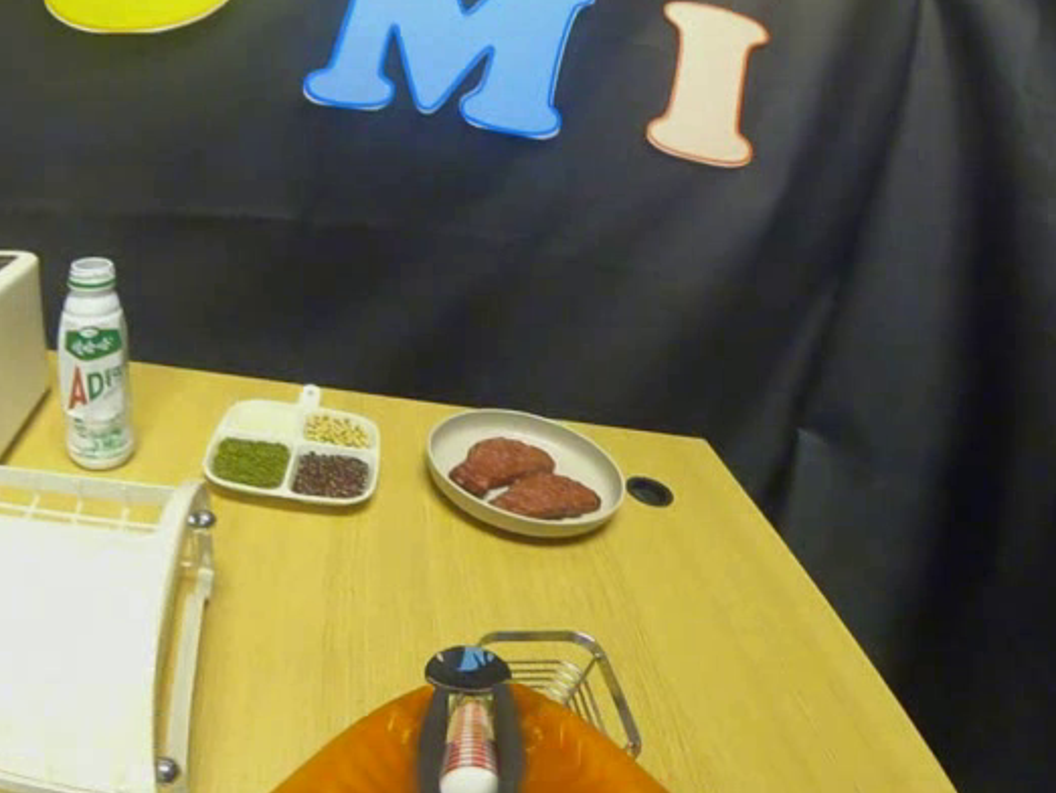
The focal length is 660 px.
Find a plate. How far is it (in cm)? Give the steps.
Location: (470, 425)
Edges: (427, 441), (617, 505)
Apparent size = √((617 − 427)² + (505 − 441)²) = 200 px
Physical size ≈ 19.1 cm
Distance from the camera = focal length × physical size ÷ apparent size = 660 × 19.1 ÷ 200 = 63.0 cm
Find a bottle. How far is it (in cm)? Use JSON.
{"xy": [92, 310], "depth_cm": 42.1}
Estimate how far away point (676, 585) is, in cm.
52.6
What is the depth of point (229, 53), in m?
0.619
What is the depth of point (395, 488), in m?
0.572
